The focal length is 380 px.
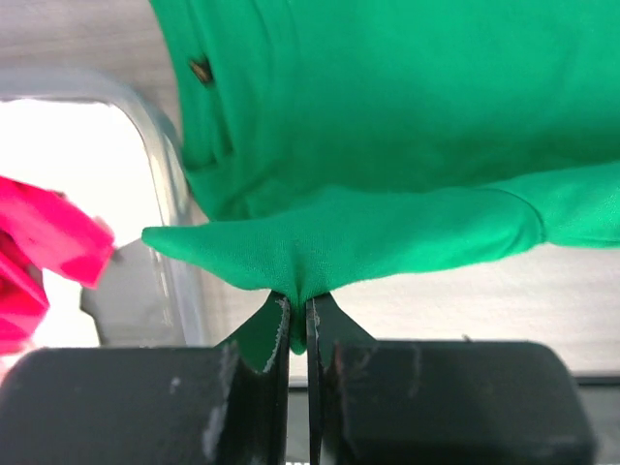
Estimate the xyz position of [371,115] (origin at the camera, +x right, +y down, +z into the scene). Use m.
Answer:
(0.042, -0.083, 0.266)

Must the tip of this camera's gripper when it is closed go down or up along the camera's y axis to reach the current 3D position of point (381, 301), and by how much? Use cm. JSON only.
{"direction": "down", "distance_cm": 4.0}

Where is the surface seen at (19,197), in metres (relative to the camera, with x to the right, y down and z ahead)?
(-0.209, -0.027, 0.270)

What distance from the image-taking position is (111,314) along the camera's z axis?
0.358 m

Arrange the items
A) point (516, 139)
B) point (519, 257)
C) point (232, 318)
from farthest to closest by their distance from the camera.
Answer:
1. point (232, 318)
2. point (519, 257)
3. point (516, 139)

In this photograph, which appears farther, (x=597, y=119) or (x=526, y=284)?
(x=526, y=284)

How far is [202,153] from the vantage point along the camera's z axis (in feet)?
0.931

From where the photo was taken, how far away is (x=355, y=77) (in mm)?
256

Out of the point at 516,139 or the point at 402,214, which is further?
the point at 516,139

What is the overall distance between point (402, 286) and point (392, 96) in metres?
0.154

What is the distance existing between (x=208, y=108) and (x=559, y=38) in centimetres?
23.5

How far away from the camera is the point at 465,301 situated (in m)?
0.327

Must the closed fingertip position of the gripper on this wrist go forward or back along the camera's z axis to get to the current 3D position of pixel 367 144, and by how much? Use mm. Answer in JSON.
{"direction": "forward", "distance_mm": 126}

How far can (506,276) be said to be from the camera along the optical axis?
1.031 feet

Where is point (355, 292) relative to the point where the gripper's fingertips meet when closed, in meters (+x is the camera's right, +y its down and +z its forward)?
(0.042, 0.032, 0.181)

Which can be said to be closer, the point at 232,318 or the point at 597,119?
the point at 597,119

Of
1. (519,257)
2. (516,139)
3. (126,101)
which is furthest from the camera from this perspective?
(519,257)

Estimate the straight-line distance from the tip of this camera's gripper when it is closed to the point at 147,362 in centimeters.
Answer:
11.7

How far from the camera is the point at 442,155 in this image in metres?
0.275

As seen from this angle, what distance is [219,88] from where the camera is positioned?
0.263m

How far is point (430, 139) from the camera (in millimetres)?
270

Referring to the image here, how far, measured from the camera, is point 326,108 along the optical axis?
0.873ft

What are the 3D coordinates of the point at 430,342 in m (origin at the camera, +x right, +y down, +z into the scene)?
(0.011, 0.010, 0.035)

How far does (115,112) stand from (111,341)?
0.234 m

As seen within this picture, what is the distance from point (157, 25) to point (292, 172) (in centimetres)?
13.4

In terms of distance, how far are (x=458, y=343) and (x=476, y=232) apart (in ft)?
0.595

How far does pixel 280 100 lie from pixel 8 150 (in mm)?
187
